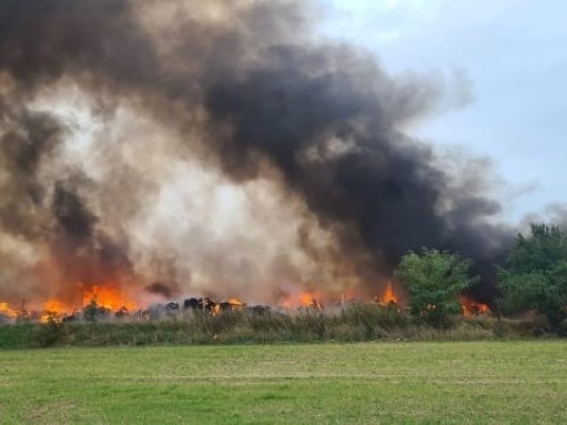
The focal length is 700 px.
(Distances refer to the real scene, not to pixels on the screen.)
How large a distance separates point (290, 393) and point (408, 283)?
35.8 meters

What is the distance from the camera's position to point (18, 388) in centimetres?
1900

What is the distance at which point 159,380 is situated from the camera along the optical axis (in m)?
20.8

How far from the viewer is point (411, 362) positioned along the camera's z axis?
2563 centimetres

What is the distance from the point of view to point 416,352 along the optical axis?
31678 mm

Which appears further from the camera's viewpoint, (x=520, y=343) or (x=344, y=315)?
(x=344, y=315)

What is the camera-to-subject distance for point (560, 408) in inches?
558

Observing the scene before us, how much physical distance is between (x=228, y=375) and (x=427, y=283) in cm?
3120

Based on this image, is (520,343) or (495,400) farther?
(520,343)

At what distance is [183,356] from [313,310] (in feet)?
66.3

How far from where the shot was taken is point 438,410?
46.1 ft

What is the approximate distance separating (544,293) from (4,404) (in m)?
40.7

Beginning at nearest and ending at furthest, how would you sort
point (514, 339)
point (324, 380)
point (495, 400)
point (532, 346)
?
point (495, 400)
point (324, 380)
point (532, 346)
point (514, 339)

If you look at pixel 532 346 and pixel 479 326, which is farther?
pixel 479 326

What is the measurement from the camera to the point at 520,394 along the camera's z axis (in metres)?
16.1

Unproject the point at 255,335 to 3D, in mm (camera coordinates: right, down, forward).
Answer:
(-1898, 8344, 47075)

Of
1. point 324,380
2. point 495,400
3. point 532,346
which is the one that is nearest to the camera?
point 495,400

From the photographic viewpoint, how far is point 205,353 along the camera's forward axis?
112ft

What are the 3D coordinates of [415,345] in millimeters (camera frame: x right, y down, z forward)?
(7069, 7171, 38022)

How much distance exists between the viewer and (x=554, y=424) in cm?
1252

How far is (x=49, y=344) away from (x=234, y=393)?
34145 mm

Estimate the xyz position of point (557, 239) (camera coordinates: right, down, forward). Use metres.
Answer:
(19.43, 1.90, 50.98)

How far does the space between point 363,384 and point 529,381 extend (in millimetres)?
4390
